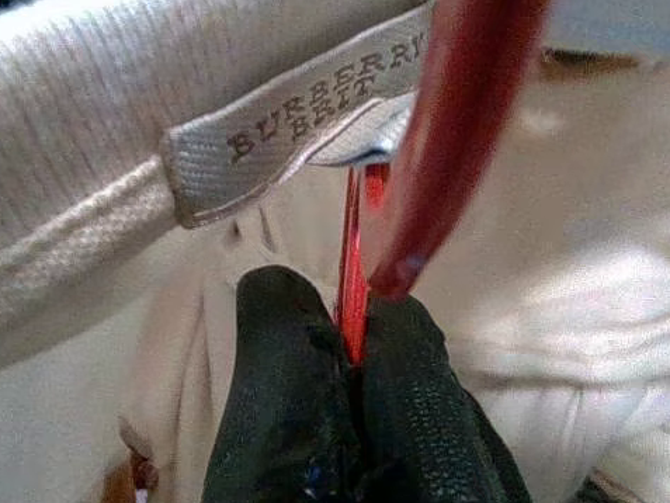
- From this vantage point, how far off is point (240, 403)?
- Somewhere near 6.5 cm.
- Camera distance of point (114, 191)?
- Somewhere near 6.6 cm.
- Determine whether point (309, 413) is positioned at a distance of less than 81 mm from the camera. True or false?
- True
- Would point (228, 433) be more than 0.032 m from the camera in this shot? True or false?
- True
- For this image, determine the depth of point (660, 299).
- Looks like 17.4 cm.
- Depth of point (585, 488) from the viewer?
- The depth is 17.3 cm.
